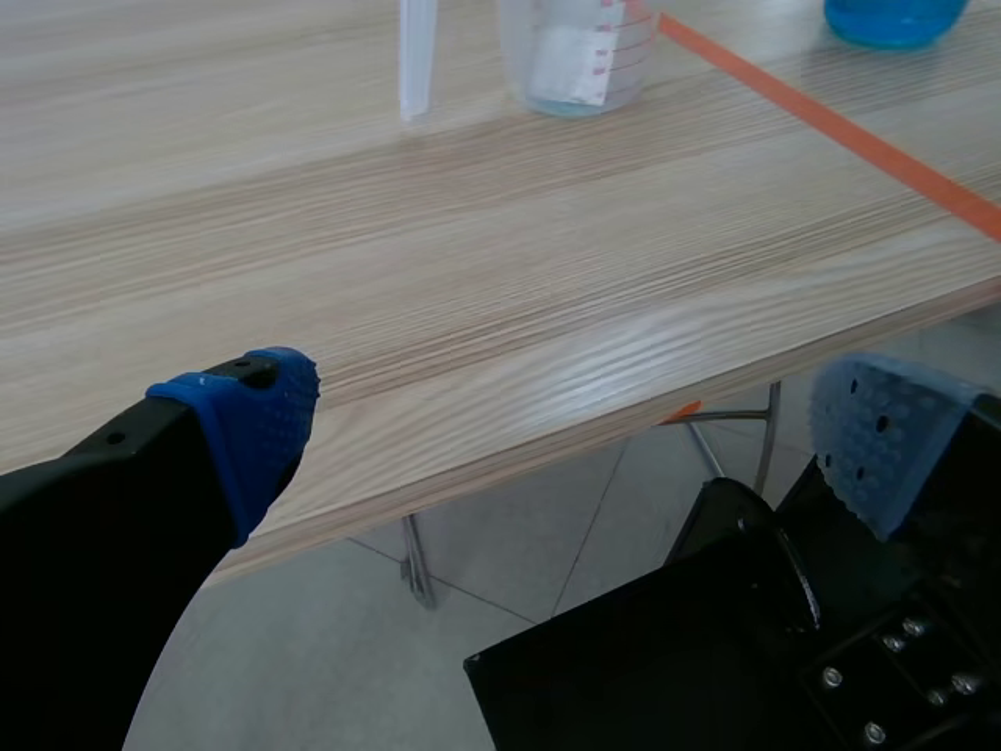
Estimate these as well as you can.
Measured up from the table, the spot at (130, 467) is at 97 mm.
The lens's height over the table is 155 mm.
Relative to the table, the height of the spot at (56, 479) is 105 mm.
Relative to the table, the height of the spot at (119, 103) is 0 mm.
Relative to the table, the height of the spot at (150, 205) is 0 mm.
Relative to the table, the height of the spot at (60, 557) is 99 mm.
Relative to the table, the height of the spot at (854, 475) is 68 mm.
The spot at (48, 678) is 93 mm above the table.
